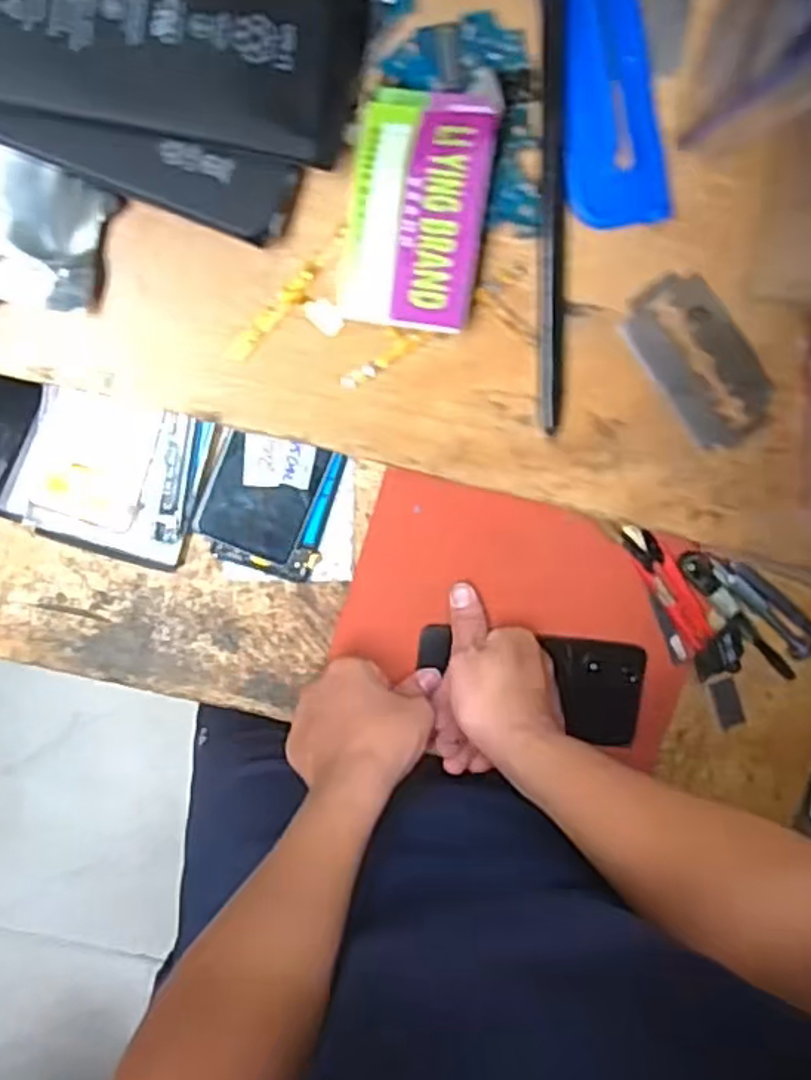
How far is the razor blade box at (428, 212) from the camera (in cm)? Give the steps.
Edge pixels: (434, 92), (400, 329)
True size ~ 5.1 cm
Apparent size = sqrt((434 - 400)**2 + (329 - 92)**2) = 239 px
Focal length ~ 840 px
Distance from the camera = focal length * true size / apparent size = 840 * 5.1 / 239 = 17.9 cm
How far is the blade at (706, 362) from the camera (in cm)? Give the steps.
Edge pixels: (649, 284), (754, 435)
True size ~ 4.3 cm
Apparent size = sqrt((754 - 649)**2 + (435 - 284)**2) = 184 px
Distance from the camera = focal length * true size / apparent size = 840 * 4.3 / 184 = 19.6 cm
